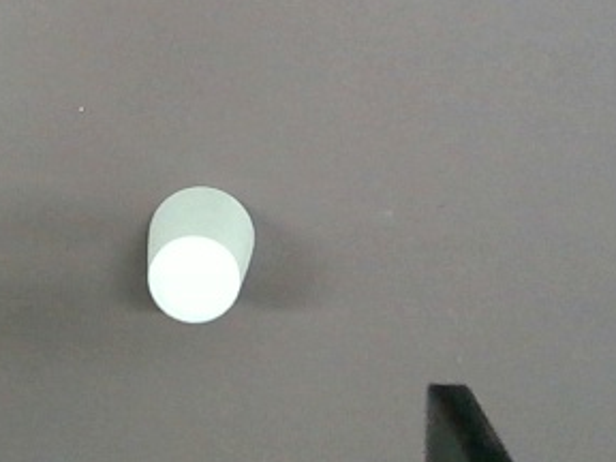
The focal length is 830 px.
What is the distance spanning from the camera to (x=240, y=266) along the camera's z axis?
51.3 cm

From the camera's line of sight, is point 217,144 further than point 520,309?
No

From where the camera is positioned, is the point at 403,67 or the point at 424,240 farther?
the point at 424,240

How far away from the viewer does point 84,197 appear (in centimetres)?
57.7

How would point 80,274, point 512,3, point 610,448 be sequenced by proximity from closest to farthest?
point 512,3
point 80,274
point 610,448

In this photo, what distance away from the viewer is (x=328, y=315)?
24.28 inches

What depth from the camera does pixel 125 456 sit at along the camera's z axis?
0.64m

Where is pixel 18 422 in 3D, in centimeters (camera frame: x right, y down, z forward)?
(-21.9, 14.4, 62.6)

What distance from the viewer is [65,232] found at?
583mm

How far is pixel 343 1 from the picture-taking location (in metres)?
0.55

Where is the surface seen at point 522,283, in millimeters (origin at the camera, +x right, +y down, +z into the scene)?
(152, 35, 620)

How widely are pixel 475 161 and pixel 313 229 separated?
0.12 metres

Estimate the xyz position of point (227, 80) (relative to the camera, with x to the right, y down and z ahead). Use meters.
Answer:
(-0.055, -0.104, 0.559)

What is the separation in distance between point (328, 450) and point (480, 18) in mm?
335

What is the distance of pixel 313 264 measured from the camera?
1.981 feet

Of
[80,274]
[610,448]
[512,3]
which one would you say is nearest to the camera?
[512,3]

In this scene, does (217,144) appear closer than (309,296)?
Yes

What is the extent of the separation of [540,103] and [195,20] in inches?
9.56

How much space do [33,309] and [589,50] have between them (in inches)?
16.99

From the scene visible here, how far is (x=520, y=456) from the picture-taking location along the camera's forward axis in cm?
66.2

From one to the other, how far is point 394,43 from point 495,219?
144 millimetres

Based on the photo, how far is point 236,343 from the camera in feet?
2.03

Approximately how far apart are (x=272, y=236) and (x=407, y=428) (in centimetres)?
18.0
